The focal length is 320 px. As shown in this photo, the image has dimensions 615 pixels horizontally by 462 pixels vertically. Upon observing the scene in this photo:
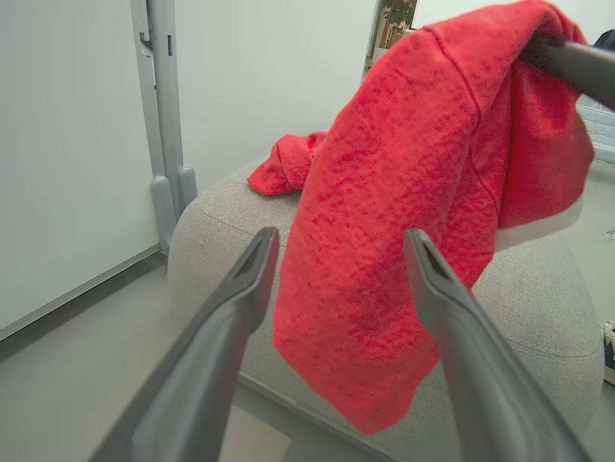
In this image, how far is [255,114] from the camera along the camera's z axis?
32.97 inches

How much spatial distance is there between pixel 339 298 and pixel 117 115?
1.820ft

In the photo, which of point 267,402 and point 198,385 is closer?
point 198,385

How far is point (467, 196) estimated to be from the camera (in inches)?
6.47

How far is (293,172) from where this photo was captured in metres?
0.374

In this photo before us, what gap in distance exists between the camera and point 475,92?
0.134m

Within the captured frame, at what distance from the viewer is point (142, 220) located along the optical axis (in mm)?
669

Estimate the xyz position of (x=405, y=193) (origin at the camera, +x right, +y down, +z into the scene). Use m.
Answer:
(0.048, -0.018, 0.149)

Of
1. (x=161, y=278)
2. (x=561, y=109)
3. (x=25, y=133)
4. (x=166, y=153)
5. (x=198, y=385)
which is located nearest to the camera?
(x=198, y=385)

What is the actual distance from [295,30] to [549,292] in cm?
85.0

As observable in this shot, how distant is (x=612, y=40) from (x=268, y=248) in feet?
12.036

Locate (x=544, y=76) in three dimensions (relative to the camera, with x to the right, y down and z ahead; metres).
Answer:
(0.127, -0.083, 0.152)

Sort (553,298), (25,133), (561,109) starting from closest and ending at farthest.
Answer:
(561,109) < (553,298) < (25,133)

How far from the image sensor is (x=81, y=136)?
50.5 centimetres

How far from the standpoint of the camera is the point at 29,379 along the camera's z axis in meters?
0.525

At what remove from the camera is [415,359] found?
0.591 ft

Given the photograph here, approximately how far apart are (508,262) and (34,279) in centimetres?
69.8

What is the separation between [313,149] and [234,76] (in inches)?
17.90

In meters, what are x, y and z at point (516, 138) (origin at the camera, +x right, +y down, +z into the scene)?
(0.112, -0.049, 0.156)

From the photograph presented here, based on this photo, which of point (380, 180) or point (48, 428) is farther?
point (48, 428)

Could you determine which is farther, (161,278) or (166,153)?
(161,278)

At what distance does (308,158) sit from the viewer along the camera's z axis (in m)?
0.370

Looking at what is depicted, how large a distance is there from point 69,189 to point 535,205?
24.64 inches
